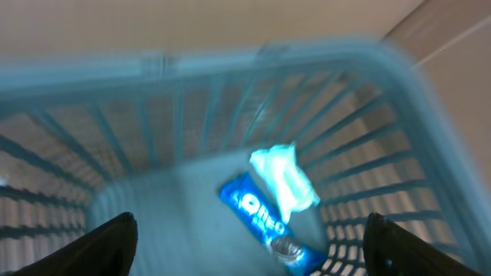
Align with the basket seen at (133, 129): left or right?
From what I can see, left.
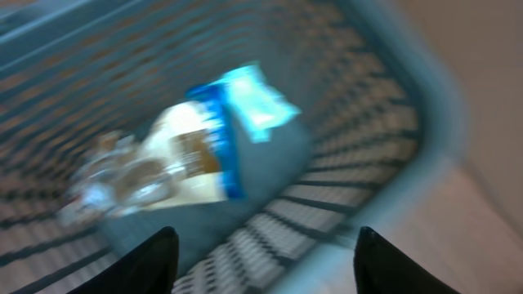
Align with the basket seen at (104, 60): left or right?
From what I can see, left.
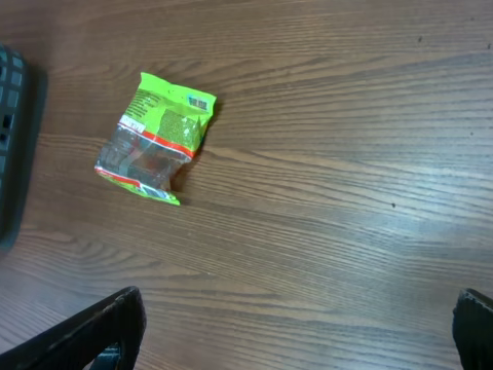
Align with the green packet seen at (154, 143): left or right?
From what I can see, left.
